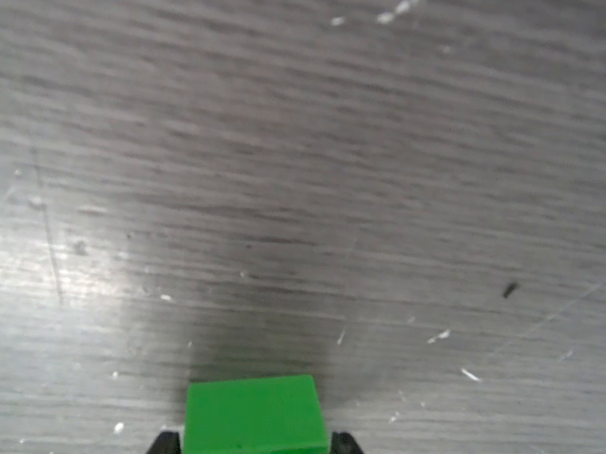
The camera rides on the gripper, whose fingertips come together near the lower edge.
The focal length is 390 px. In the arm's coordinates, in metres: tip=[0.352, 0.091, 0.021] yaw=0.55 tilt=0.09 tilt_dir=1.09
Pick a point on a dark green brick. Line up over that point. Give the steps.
Dark green brick: pixel (256, 450)
Where the gripper would land: (269, 450)
Error right in the picture ≈ -0.003 m
Error up in the picture ≈ 0.008 m
Picture right, in the arm's axes = (cos(yaw), sin(yaw)) = (cos(0.55), sin(0.55)) = (0.853, 0.523)
Picture up, in the arm's axes = (-sin(yaw), cos(yaw)) = (-0.523, 0.853)
Move = error right × picture right + error up × picture up = -0.003 × (0.853, 0.523) + 0.008 × (-0.523, 0.853) = (-0.007, 0.005) m
Target = tip + move = (0.352, 0.091) + (-0.007, 0.005) = (0.345, 0.096) m
Length of the move = √((-0.007)² + 0.005²) = 0.009 m
Lined up before the move (within 0.02 m)? 0.009 < 0.02, so yes
